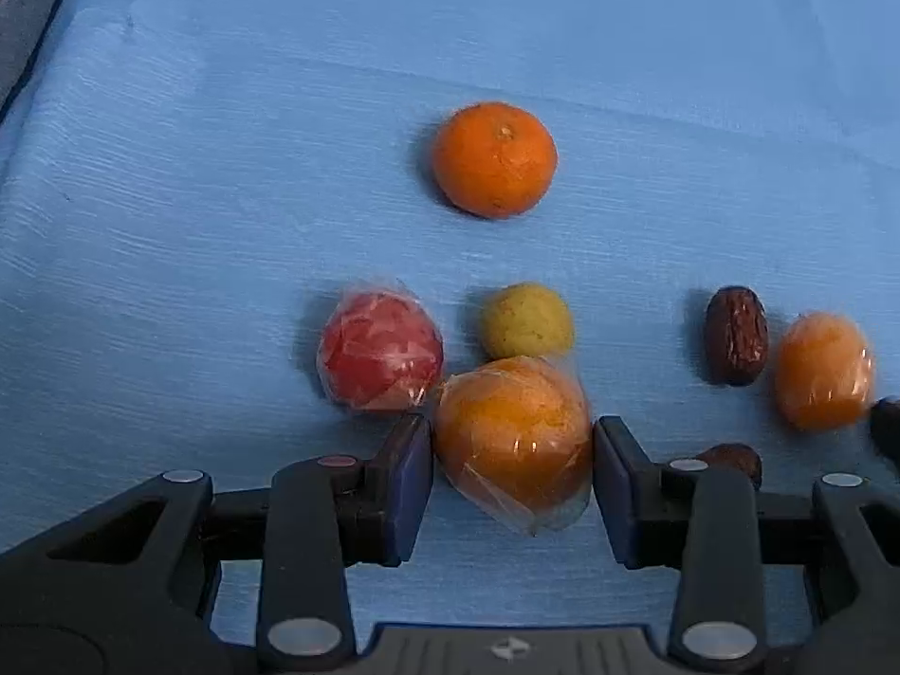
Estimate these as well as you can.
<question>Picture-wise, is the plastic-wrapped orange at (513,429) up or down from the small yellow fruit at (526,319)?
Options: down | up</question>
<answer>down</answer>
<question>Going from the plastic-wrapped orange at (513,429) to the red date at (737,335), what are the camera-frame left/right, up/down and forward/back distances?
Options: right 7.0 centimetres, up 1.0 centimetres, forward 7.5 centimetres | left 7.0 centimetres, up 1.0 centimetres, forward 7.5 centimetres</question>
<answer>right 7.0 centimetres, up 1.0 centimetres, forward 7.5 centimetres</answer>
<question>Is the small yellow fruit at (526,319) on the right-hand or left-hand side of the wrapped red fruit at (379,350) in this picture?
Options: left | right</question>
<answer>right</answer>
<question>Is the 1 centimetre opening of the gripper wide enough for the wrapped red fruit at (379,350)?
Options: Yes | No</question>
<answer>No</answer>
